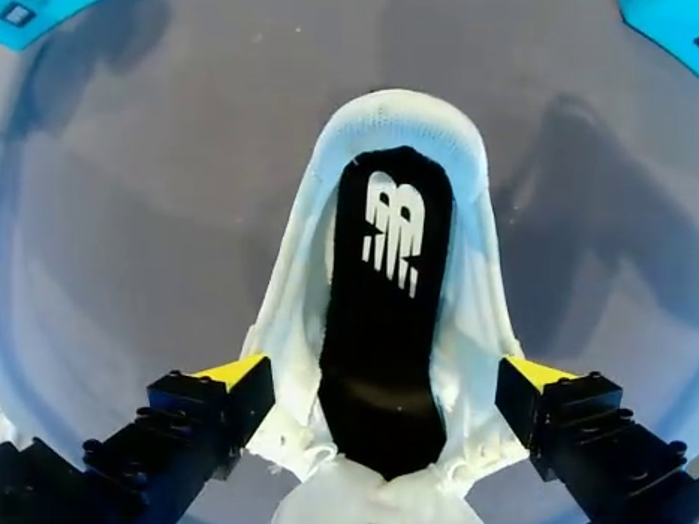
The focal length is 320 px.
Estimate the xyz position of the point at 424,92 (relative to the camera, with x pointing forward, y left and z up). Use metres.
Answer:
(0.173, -0.045, 0.107)

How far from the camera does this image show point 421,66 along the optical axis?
0.558ft

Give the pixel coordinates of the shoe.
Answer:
(469, 327)

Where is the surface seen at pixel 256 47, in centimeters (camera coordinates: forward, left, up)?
(17.2, 6.8, 14.3)

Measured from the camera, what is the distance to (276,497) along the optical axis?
0.751 ft

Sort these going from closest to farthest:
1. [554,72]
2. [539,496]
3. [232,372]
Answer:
[232,372] → [554,72] → [539,496]

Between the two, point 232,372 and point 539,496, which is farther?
point 539,496

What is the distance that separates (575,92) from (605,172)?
67 mm

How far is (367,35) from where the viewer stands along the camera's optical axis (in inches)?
6.61

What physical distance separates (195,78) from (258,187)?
0.10 meters

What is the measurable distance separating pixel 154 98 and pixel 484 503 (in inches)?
18.06

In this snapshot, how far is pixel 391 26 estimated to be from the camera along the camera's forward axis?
0.544 feet

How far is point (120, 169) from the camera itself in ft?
0.62

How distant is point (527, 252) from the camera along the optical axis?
0.19 m

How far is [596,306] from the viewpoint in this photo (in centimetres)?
19.1

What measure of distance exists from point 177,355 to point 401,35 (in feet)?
0.91

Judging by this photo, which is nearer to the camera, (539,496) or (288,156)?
(288,156)

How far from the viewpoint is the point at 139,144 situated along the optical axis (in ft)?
0.61
